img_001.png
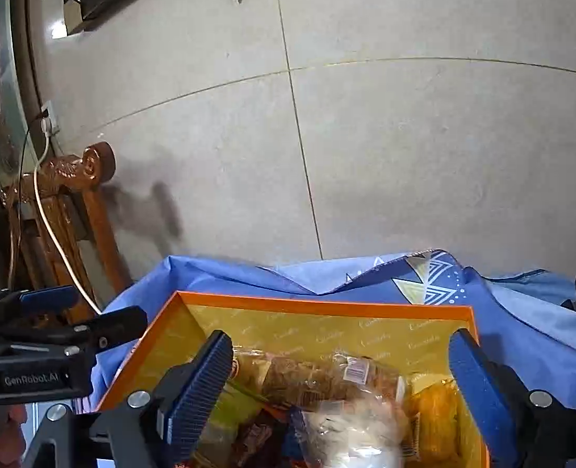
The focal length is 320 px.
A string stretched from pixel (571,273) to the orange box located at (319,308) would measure thirty-eight centimetres.
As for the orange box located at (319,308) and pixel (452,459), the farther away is the orange box located at (319,308).
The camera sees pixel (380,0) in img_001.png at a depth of twenty-eight centimetres.
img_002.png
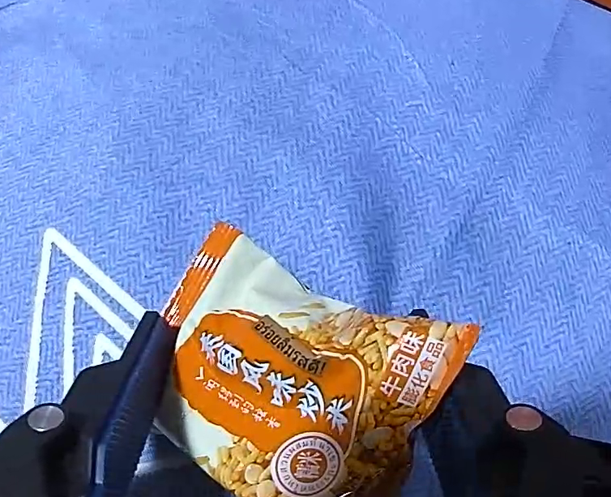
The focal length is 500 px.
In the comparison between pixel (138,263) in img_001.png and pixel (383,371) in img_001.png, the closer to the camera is pixel (383,371) in img_001.png.
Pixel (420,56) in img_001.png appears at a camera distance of thirty centimetres.
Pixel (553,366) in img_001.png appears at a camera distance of twenty-six centimetres.
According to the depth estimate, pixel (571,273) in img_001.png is thirty-four centimetres from the camera.
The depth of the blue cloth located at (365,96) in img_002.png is fifteen centimetres.
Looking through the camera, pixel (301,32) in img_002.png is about sixteen centimetres away.
